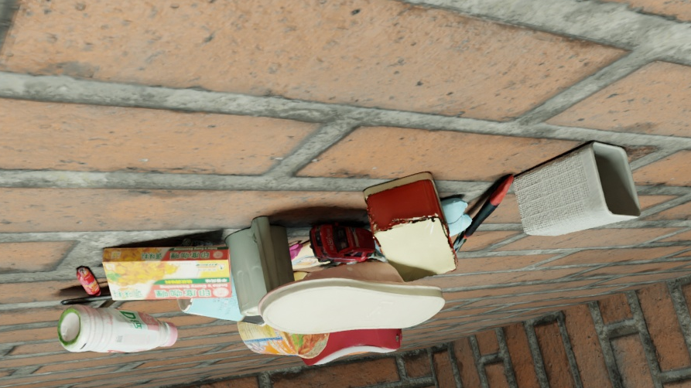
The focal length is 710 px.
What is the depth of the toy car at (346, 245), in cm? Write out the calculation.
Endpoints: (310, 243), (375, 243)
True size ~ 9.0 cm
Apparent size = 375 - 310 = 65 px
Distance = focal length * true size / apparent size = 710 * 9.0 / 65 = 98.3 cm
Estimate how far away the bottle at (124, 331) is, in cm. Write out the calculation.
Endpoints: (57, 328), (177, 328)
True size ~ 18.2 cm
Apparent size = 177 - 57 = 120 px
Distance = focal length * true size / apparent size = 710 * 18.2 / 120 = 107.7 cm
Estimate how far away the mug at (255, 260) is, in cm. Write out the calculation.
Endpoints: (242, 229), (258, 315)
True size ~ 11.4 cm
Apparent size = sqrt((258 - 242)**2 + (315 - 229)**2) = 87 px
Distance = focal length * true size / apparent size = 710 * 11.4 / 87 = 93.0 cm
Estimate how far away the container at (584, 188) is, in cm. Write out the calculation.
Endpoints: (516, 201), (632, 175)
True size ~ 14.7 cm
Apparent size = sqrt((632 - 516)**2 + (201 - 175)**2) = 119 px
Distance = focal length * true size / apparent size = 710 * 14.7 / 119 = 87.7 cm
